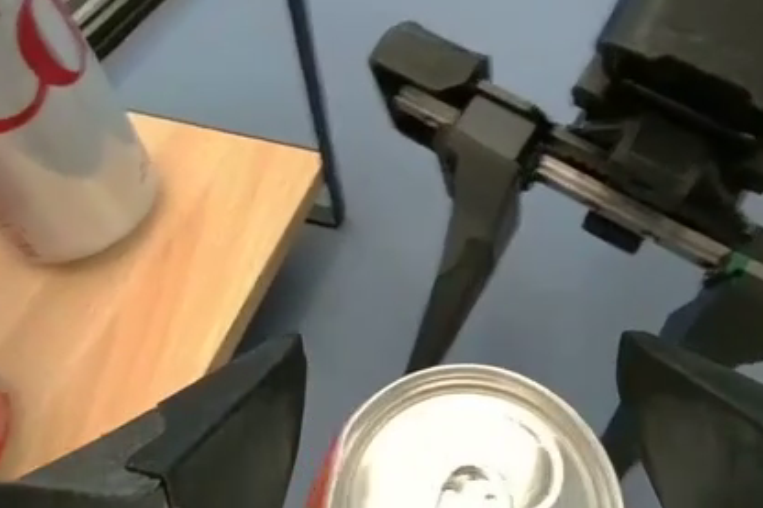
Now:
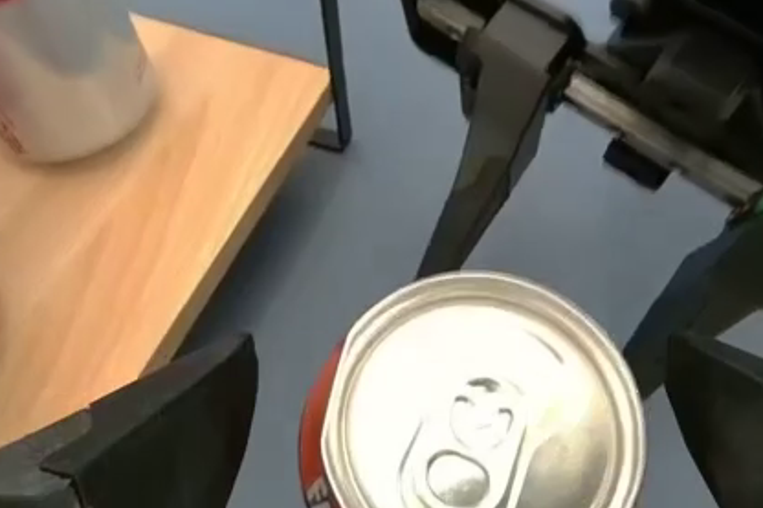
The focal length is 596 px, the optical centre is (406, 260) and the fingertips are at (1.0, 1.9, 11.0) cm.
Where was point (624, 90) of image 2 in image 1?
[592, 168]
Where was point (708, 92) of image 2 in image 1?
[666, 172]
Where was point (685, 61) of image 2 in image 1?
[641, 145]
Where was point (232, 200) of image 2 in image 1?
[234, 288]
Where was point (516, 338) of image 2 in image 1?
[500, 423]
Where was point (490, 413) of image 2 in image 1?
[476, 500]
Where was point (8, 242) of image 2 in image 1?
[21, 344]
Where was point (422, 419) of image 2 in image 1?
[414, 507]
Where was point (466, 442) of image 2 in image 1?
out of view
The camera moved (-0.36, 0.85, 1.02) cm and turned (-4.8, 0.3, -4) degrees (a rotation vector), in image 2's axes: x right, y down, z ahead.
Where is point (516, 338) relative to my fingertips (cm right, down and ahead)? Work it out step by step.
In image 1: (500, 423)
Lens distortion: small
Corrected for the turn = (500, 423) rotated by (4.8, -0.3, 4) degrees = (485, 376)
Disparity in y = 376 - 338 = 38 px
Pixels from centre = 376 - 260 = 116 px
Depth = (focal length · move down - pixels from centre · move ahead) / disparity = (596 · 0.85 - 116 · 1.02) / 38 = (506.6 - 118.32) / 38 = 388.28 / 38 = 10.2 cm
Right of the camera = (x - centre x) · depth / focal length = (516 - 406) · 10.2 / 596 = 1.9 cm
Down from the camera = (y - centre y) · depth / focal length = (338 - 260) · 10.2 / 596 = 1.3 cm
Offset = (right, down, depth) - fingertips = (1.9, 1.3, 10.2) - (1.0, 1.9, 11.0) = (0.9, -0.6, -0.8) cm
Between the fingers? yes
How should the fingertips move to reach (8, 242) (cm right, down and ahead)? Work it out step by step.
In image 1: (21, 344)
Lens distortion: small
Corrected for the turn = (21, 344) rotated by (4.8, -0.3, 4) degrees = (16, 267)
Disparity in y = 267 - 242 = 25 px
Pixels from centre = 267 - 260 = 7 px
Depth = (focal length · move down - pixels from centre · move ahead) / disparity = (596 · 0.85 - 7 · 1.02) / 25 = (506.6 - 7.14) / 25 = 499.46 / 25 = 20.0 cm
Right of the camera = (x - centre x) · depth / focal length = (8 - 406) · 20.0 / 596 = -13.4 cm
Down from the camera = (y - centre y) · depth / focal length = (242 - 260) · 20.0 / 596 = -0.6 cm
Offset = (right, down, depth) - fingertips = (-13.4, -0.6, 20.0) - (1.0, 1.9, 11.0) = (-14.4, -2.5, 9.0) cm
Between the fingers? no
